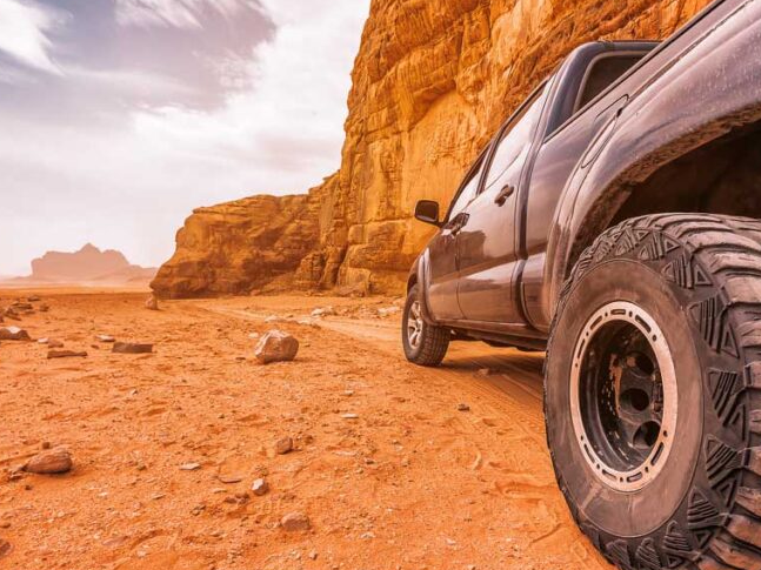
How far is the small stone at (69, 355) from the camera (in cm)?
377.1
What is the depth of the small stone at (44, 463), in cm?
162.1
